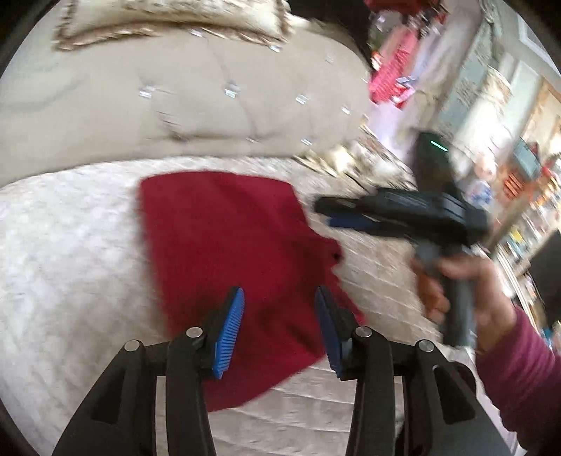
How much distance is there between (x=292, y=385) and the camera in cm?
17.8

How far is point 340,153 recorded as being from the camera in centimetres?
55.2

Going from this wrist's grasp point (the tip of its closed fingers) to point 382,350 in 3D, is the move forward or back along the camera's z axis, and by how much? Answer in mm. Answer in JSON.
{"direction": "back", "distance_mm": 67}

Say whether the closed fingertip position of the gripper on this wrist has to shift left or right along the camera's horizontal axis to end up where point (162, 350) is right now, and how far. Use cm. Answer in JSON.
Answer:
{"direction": "left", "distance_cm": 4.6}

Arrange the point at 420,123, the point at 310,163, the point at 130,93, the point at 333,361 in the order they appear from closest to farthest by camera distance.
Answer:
1. the point at 333,361
2. the point at 130,93
3. the point at 310,163
4. the point at 420,123

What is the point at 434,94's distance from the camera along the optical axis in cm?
106.7

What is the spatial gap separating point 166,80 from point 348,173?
0.543 metres

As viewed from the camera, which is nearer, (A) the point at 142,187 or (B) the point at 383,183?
(A) the point at 142,187

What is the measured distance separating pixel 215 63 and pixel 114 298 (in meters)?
0.375

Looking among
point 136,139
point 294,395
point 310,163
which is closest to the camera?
point 294,395

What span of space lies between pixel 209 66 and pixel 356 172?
50.2 cm

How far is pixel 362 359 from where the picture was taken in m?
0.065

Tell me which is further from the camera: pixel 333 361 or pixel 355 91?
pixel 355 91

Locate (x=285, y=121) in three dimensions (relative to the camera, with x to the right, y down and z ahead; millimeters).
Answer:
(12, -240, 412)

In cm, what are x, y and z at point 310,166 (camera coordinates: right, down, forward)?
(7.7, -17.2, 52.0)

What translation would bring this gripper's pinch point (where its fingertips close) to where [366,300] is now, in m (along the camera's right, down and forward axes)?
(0.125, 0.060, 0.155)

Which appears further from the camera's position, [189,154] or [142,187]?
[189,154]

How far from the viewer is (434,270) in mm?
152

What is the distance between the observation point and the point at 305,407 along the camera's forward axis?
0.164 m

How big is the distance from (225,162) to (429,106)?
170.9 centimetres

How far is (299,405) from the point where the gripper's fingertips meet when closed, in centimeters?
14.1

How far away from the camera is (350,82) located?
1.424 ft

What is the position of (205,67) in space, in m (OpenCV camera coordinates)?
(-0.126, -0.279, 0.264)

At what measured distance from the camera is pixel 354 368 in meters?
0.063

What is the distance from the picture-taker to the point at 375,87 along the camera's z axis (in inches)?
47.14

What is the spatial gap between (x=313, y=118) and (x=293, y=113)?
0.204 ft

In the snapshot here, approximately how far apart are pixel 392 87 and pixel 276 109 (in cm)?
154.3
